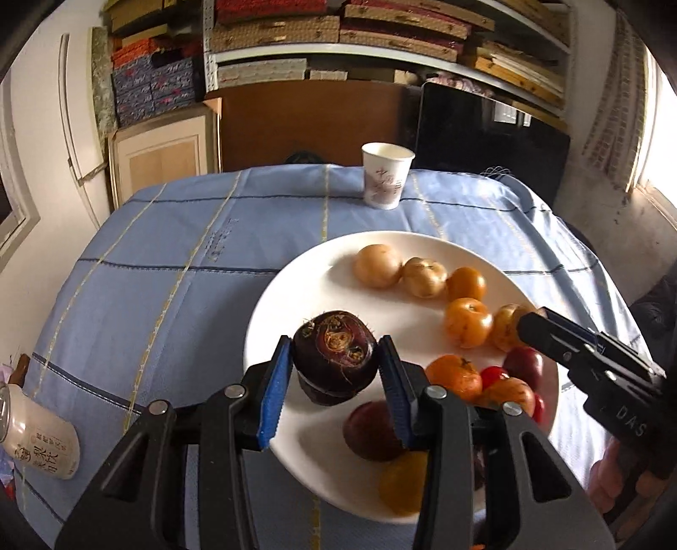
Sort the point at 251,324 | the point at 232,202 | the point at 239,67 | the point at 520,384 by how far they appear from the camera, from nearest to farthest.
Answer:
the point at 520,384, the point at 251,324, the point at 232,202, the point at 239,67

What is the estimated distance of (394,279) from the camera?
233 mm

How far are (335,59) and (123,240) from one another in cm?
114.2

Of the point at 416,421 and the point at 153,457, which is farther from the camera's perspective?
the point at 416,421

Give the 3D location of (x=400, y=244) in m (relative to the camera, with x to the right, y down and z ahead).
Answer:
(0.068, -0.036, 0.264)

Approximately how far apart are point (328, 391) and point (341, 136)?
113.7 cm

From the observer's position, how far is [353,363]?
4.13 inches

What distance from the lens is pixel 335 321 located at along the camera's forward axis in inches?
4.64

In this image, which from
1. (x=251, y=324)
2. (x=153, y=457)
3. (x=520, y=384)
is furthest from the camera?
(x=251, y=324)

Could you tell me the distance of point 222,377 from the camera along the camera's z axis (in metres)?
0.182

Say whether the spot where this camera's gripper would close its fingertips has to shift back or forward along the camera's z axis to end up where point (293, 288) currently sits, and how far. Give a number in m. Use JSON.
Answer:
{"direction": "forward", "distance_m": 0.084}

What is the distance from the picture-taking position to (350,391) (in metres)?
0.106

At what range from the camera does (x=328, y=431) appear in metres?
0.152

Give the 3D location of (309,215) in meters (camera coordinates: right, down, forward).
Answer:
(-0.035, -0.086, 0.346)

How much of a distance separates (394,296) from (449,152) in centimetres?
105.1

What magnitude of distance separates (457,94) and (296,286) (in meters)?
1.134

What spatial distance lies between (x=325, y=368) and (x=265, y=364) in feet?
0.081

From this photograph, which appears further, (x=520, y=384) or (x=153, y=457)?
(x=520, y=384)

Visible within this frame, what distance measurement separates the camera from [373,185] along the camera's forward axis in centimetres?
34.3

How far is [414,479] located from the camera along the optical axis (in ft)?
0.311

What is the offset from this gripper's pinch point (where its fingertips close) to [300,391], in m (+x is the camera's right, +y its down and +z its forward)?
(-0.024, 0.044, 0.040)

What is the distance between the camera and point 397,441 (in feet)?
0.390

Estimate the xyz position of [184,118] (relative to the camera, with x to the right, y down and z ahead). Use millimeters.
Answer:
(-662, -709, 844)

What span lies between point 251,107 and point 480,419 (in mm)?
1219

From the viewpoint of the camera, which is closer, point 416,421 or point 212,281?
point 416,421

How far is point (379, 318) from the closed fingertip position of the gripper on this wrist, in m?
0.102

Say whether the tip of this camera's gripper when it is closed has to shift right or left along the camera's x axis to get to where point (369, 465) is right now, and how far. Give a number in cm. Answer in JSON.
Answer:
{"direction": "right", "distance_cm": 2.2}
